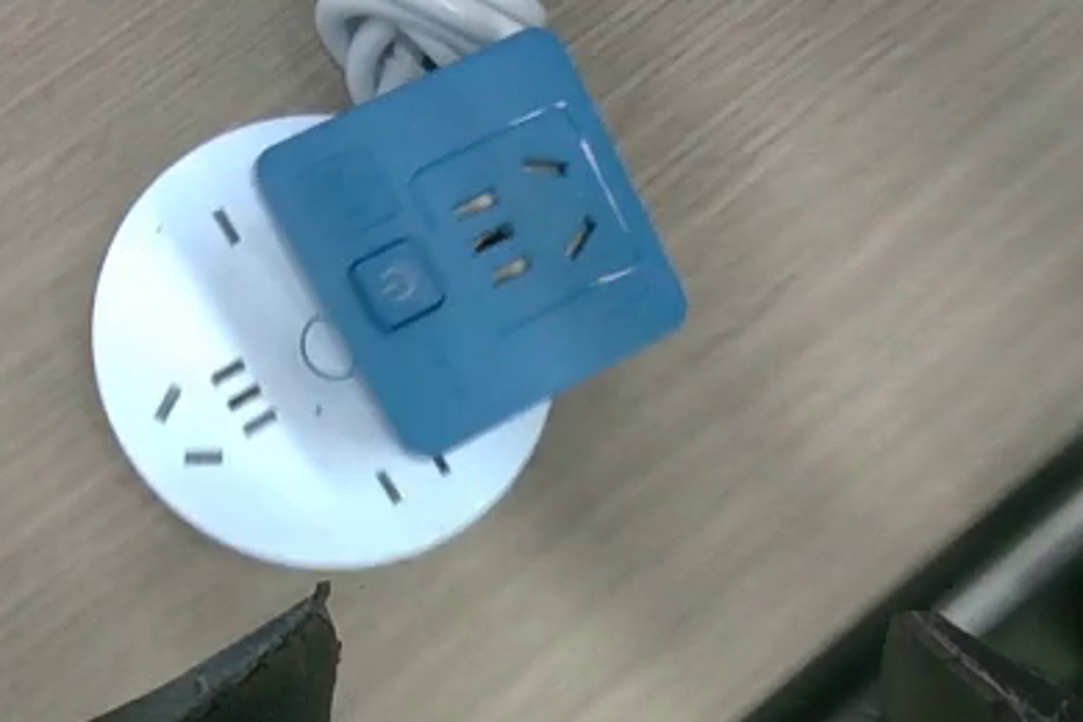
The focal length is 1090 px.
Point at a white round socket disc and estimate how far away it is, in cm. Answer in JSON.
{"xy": [237, 404], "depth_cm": 23.8}
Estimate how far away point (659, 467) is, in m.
0.294
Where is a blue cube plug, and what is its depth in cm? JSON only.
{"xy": [465, 229], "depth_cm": 18.8}
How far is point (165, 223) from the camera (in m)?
0.231
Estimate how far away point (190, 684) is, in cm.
11.6
